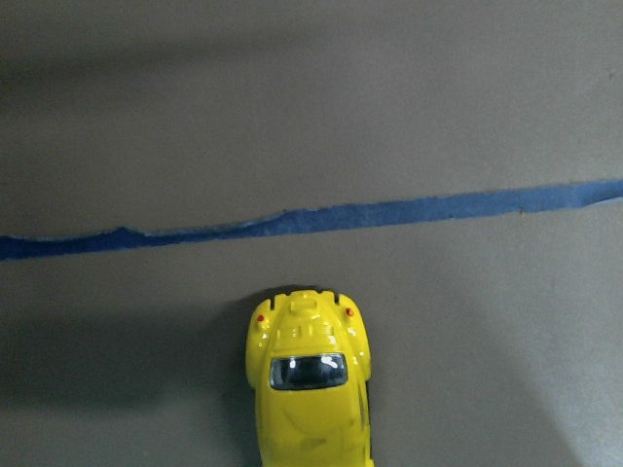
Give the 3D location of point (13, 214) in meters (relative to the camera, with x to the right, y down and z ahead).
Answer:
(-0.116, -0.007, 0.174)

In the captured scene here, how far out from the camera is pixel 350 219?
6.97 inches

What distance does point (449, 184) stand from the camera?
0.175m

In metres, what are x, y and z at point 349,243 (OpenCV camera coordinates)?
(0.015, 0.005, 0.179)

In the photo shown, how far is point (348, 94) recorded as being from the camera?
16.9 cm

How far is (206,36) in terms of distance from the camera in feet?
0.539

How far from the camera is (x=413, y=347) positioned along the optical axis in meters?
0.187

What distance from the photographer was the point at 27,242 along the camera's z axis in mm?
176

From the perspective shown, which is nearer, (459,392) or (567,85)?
(567,85)

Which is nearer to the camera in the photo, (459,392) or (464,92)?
(464,92)

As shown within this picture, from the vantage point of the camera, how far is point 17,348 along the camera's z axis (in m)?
0.184

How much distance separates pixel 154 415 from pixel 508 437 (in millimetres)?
152

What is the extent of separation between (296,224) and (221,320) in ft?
0.164

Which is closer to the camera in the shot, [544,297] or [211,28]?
[211,28]

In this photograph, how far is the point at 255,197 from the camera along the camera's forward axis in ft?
0.573

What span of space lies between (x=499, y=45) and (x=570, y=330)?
4.66 inches

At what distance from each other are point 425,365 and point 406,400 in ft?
0.058

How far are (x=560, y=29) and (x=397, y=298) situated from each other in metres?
0.118

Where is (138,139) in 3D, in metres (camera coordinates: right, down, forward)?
(-0.066, -0.035, 0.170)

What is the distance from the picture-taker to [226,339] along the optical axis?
184 mm

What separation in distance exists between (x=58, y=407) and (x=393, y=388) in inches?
5.55
